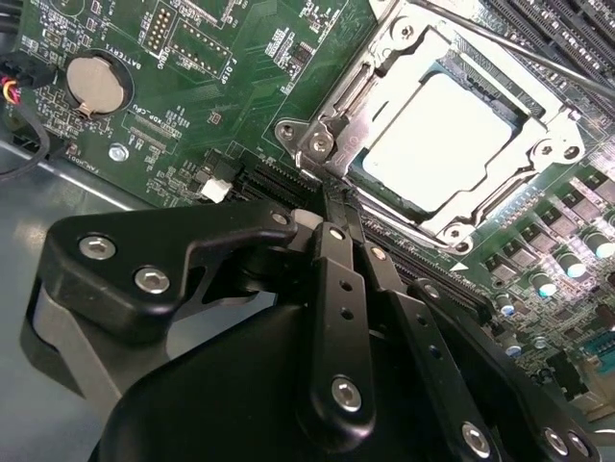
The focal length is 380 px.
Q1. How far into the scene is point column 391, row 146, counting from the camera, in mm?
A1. approx. 139 mm

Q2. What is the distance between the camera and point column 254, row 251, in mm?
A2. approx. 105 mm

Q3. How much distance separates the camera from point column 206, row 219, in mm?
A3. approx. 94 mm

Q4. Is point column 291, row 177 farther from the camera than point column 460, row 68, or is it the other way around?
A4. point column 291, row 177

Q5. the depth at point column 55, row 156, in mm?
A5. approx. 148 mm

